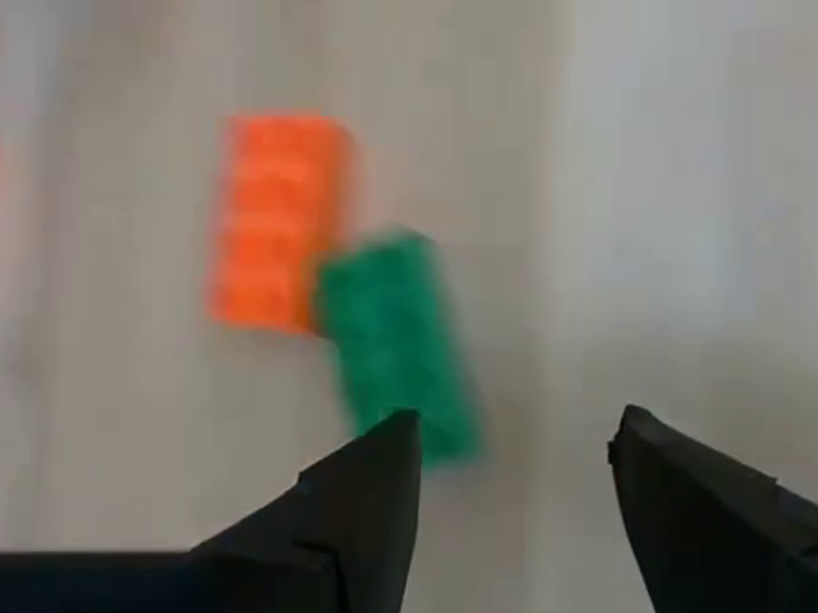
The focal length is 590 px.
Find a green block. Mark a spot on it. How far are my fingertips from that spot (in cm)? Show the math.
Where the fingertips would meet: pixel (524, 429), depth ≈ 10.9 cm
Green block: pixel (383, 318), depth ≈ 15.9 cm
Forward = object depth − fingertip depth = 15.9 − 10.9 = 5.0 cm
Right of the fingertips ≈ -3.3 cm
Down from the fingertips ≈ -2.2 cm
Total distance = √(forward² + right² + down²) = √(5.0² + (-3.3)² + (-2.2)²) = 6.4 cm
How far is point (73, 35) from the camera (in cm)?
22.0
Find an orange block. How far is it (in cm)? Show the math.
Position in the image: (291, 147)
Edges: (267, 326), (293, 116)
Span in the image = √((293 − 267)² + (326 − 116)²) = 212 px
Actual span ≈ 6.1 cm
Distance = focal length × actual span / span in the image = 590 × 6.1 / 212 = 17.0 cm
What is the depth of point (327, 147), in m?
0.174
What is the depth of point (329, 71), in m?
0.189
